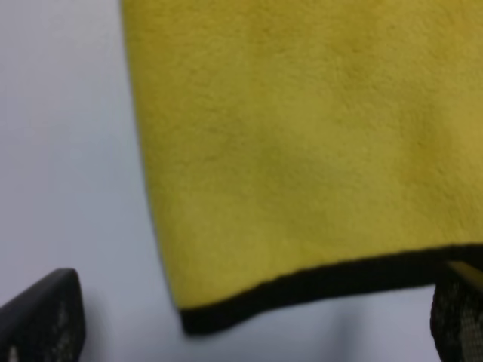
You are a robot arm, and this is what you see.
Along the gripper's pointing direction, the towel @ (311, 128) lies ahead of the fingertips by 2.1in.
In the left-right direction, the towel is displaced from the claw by 0.8in to the right.
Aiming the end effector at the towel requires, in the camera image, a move up.
